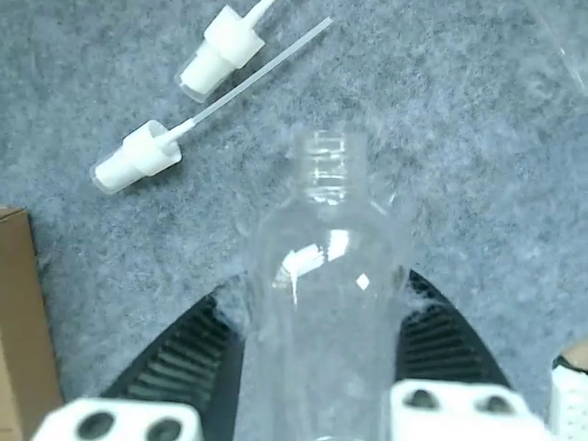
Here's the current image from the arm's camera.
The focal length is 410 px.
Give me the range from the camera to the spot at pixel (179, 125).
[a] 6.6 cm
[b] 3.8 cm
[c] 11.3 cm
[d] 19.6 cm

d

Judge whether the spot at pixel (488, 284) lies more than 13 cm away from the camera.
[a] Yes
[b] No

a

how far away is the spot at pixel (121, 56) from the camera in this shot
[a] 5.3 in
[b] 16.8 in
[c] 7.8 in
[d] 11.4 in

c

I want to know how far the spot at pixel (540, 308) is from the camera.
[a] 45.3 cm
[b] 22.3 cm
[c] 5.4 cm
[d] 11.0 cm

b

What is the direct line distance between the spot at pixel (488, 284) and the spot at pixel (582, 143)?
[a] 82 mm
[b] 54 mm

a

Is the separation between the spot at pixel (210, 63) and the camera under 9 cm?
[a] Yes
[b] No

b

